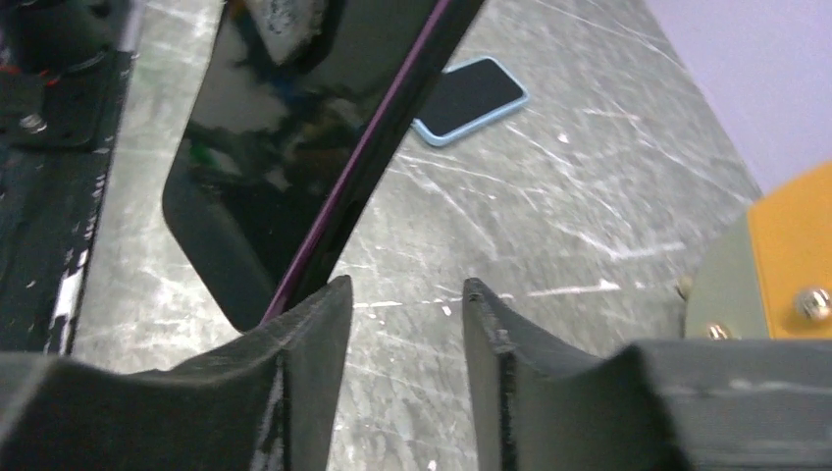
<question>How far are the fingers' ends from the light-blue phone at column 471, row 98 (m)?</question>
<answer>around 0.353 m</answer>
